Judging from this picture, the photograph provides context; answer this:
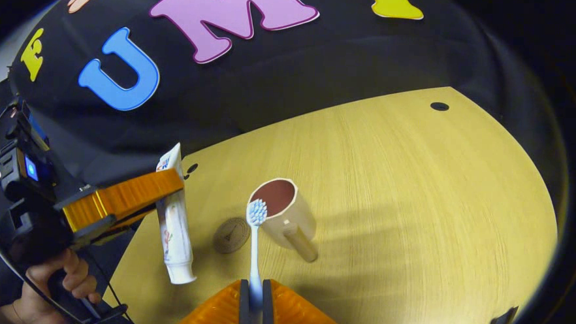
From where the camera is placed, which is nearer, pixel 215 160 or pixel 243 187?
pixel 243 187

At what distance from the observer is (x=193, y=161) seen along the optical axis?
77.1 centimetres

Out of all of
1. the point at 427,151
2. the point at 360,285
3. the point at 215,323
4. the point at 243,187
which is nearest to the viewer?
the point at 215,323

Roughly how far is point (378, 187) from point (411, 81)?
1.449 ft

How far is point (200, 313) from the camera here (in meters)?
0.07

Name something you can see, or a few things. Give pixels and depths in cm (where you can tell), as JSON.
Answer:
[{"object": "cup", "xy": [285, 213], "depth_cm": 24.5}, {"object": "toothbrush", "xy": [255, 245]}]

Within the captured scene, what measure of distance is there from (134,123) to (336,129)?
28.93 inches

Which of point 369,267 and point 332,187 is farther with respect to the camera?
point 332,187

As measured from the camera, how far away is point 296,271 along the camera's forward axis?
0.26m

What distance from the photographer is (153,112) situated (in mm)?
627

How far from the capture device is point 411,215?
0.854ft

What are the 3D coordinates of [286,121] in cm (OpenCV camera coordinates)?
(-0.2, -15.4, 68.3)

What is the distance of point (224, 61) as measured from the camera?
502 millimetres

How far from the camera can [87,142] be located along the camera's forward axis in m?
0.68

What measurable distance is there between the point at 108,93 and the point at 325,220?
0.83 meters

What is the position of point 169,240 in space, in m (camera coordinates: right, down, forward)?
(-0.113, 0.083, 0.164)

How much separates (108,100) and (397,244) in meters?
0.95

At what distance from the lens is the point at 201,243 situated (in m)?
0.39
